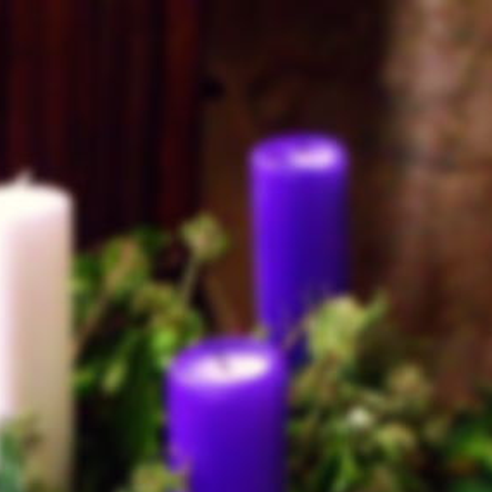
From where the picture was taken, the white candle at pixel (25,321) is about 4.0ft away.
